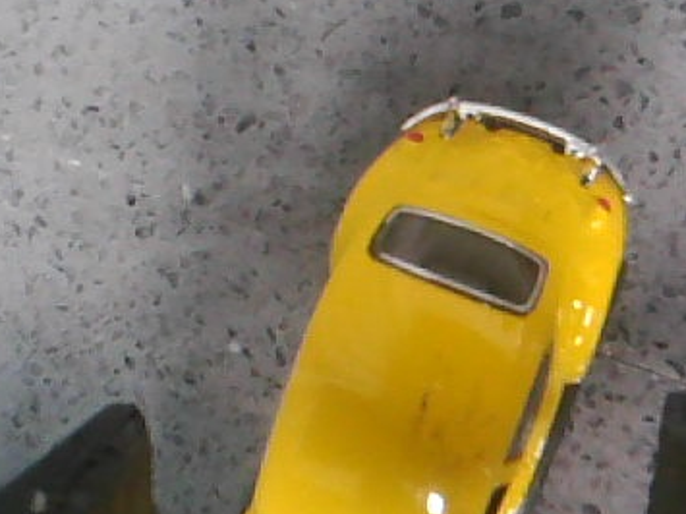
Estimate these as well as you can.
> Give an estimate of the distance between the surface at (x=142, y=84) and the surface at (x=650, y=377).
Estimated: 111 millimetres.
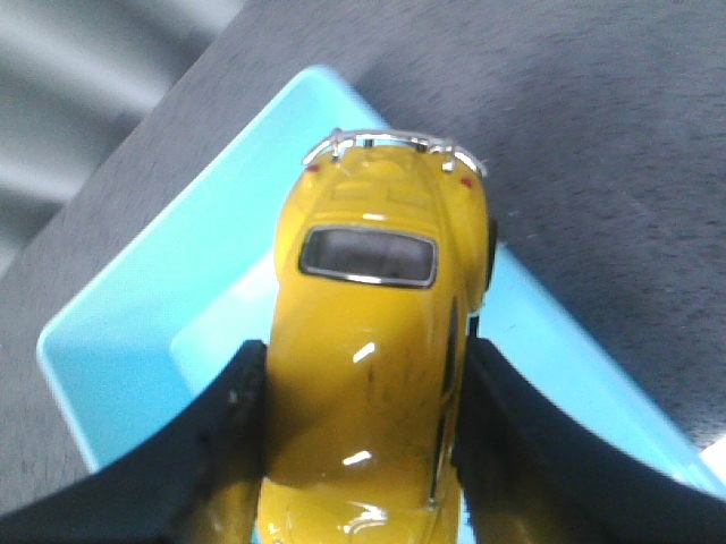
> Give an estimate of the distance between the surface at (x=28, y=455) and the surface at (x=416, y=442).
Estimated: 457 millimetres.
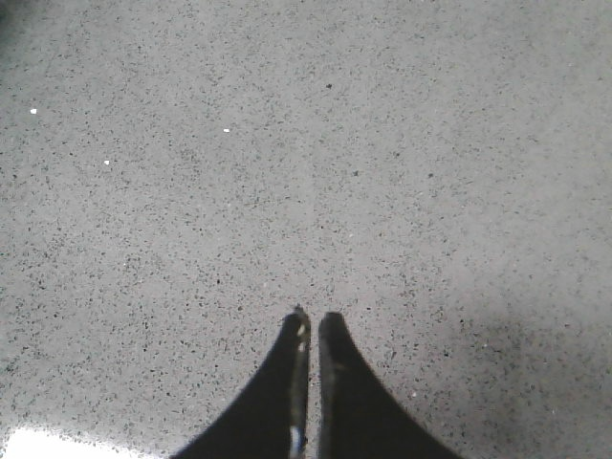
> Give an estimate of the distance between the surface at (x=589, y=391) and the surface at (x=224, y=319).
Estimated: 252 millimetres.
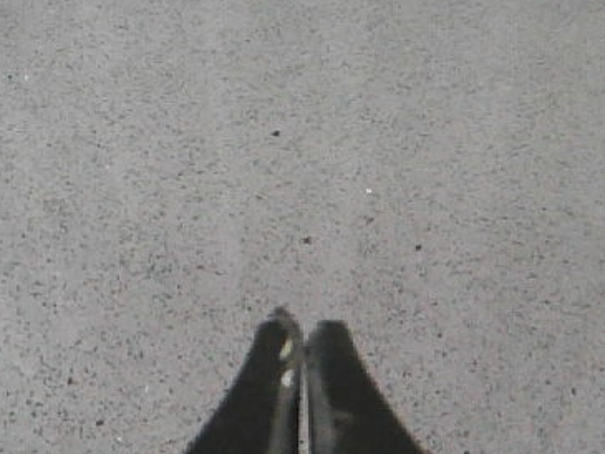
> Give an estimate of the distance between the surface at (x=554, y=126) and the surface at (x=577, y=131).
Estimated: 14 millimetres.
